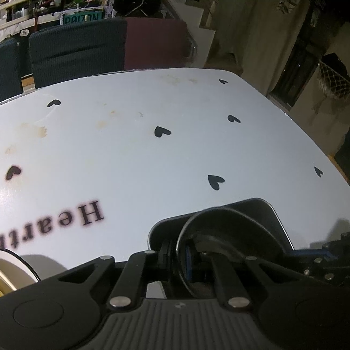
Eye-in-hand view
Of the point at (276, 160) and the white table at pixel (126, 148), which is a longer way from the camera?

The point at (276, 160)

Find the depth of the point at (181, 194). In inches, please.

Approx. 9.2 inches

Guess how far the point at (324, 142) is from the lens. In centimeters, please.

Approx. 169.0 centimeters

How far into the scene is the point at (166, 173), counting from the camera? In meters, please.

Approx. 0.251 meters

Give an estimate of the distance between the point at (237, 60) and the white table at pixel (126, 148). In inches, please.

Approx. 108.1 inches

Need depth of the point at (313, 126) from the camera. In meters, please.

Approx. 1.756 meters

